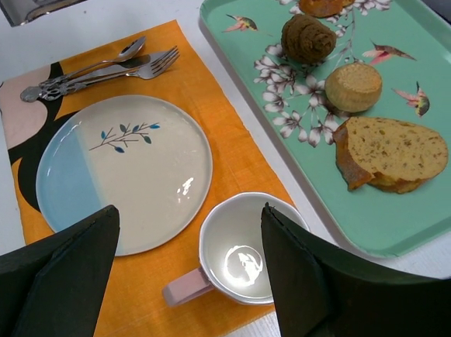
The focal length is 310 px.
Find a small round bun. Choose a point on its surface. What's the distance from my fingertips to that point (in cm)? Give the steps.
Where the fingertips would meet: at (189, 213), depth ≈ 14.9 cm
Small round bun: at (354, 87), depth ≈ 36.2 cm
Forward = object depth − fingertip depth = 36.2 − 14.9 = 21.3 cm
Right of the fingertips ≈ 18.8 cm
Down from the fingertips ≈ -12.8 cm
Distance = √(forward² + right² + down²) = √(21.3² + 18.8² + (-12.8)²) = 31.2 cm
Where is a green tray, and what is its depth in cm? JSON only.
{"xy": [412, 217], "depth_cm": 33.4}
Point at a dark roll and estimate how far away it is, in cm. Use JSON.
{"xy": [307, 37], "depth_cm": 36.8}
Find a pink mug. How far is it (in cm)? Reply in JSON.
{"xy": [245, 256], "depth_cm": 31.0}
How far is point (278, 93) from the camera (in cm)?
41.0
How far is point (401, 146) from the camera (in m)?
0.343
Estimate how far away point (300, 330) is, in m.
0.093
